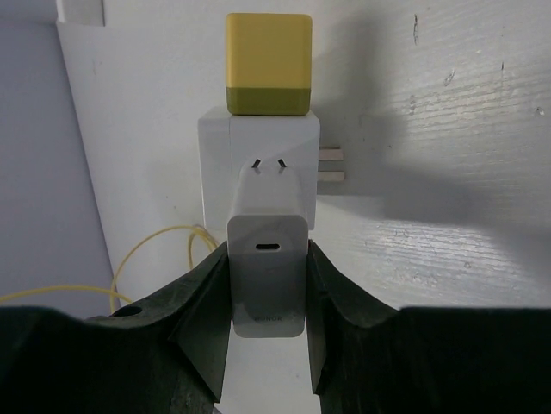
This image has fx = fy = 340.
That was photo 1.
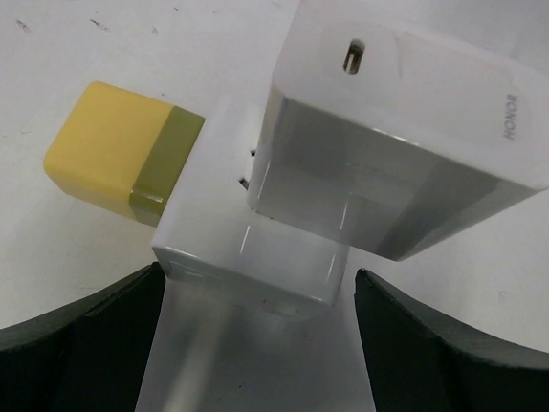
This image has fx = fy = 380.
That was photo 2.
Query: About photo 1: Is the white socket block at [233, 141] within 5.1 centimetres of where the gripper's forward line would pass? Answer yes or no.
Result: yes
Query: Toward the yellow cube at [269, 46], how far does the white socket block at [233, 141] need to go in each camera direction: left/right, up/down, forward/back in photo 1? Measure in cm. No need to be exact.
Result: 2 centimetres to the right, then 4 centimetres up, then 1 centimetre back
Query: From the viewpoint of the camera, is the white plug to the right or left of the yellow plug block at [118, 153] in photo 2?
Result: right
